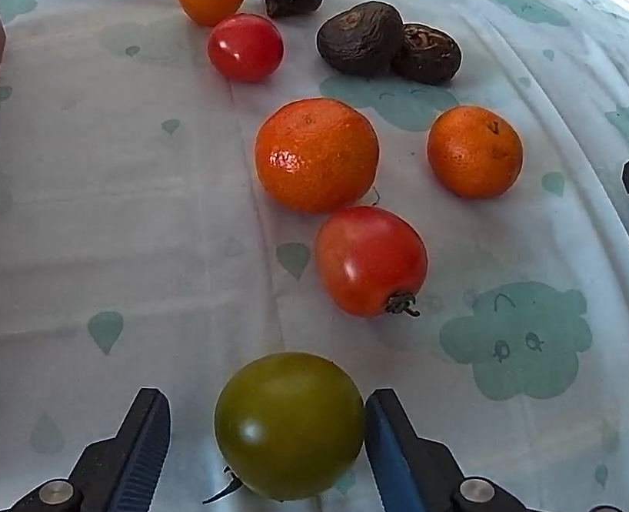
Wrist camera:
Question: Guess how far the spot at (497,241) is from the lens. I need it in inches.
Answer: 6.8 inches from the camera.

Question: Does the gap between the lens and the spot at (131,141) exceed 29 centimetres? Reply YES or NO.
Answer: NO.

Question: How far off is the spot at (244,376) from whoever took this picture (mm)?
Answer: Close to 107 millimetres.

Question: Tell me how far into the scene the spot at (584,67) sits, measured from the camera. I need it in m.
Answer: Close to 0.260 metres.

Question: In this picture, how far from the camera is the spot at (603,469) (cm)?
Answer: About 13.4 centimetres from the camera.

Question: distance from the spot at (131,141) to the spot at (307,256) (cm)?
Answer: They're about 8.2 centimetres apart.

